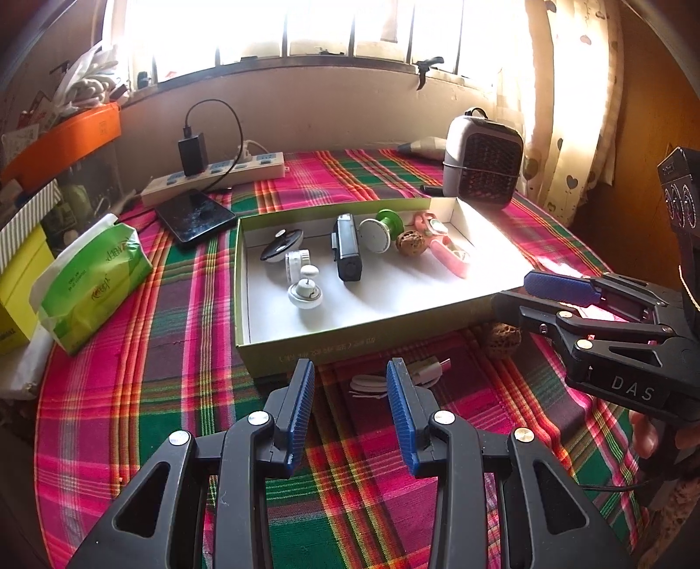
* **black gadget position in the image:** <346, 247>
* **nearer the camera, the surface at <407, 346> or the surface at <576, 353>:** the surface at <576, 353>
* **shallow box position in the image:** <306, 351>
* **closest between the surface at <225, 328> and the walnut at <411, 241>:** the surface at <225, 328>
